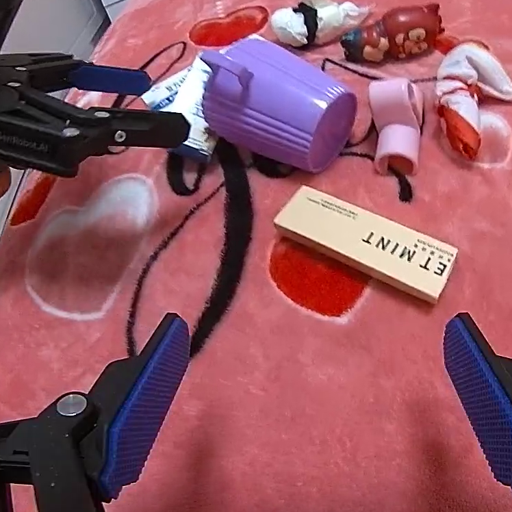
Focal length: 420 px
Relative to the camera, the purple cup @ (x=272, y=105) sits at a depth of 222 millimeters.
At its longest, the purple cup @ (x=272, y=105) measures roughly 87 millimeters.
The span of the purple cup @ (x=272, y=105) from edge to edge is 61 millimeters.
